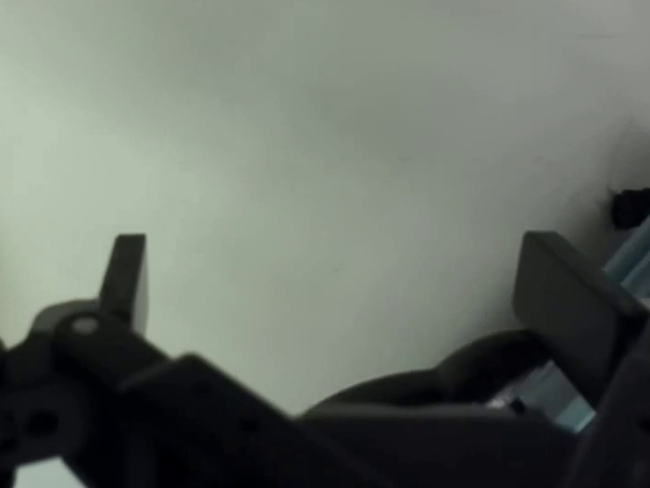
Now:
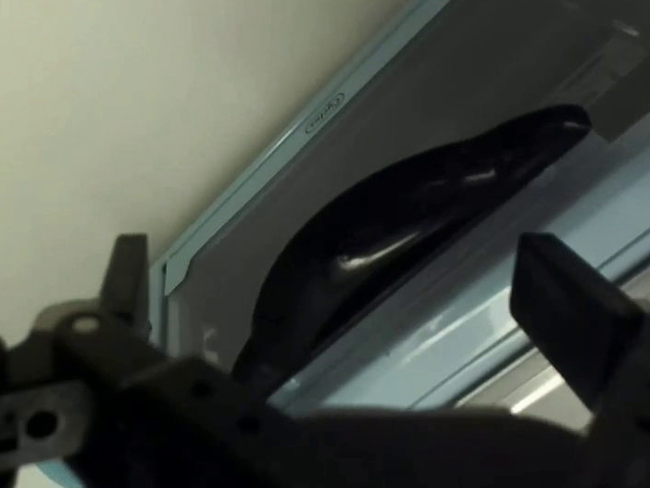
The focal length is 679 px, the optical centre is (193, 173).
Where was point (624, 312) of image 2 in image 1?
on the gripper
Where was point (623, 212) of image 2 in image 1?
out of view
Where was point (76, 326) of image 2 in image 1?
on the gripper
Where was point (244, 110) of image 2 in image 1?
hidden
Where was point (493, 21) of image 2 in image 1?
out of view
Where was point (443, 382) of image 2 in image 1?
out of view
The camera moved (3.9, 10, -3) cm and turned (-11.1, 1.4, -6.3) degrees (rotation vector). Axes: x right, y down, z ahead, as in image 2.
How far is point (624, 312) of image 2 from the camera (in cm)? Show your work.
Match in image 1: it moves with the camera, so can't triangulate
Estimated depth ~ 12.3 cm
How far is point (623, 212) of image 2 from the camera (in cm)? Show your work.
Match in image 1: out of view, so can't triangulate
Estimated depth ~ 17.2 cm
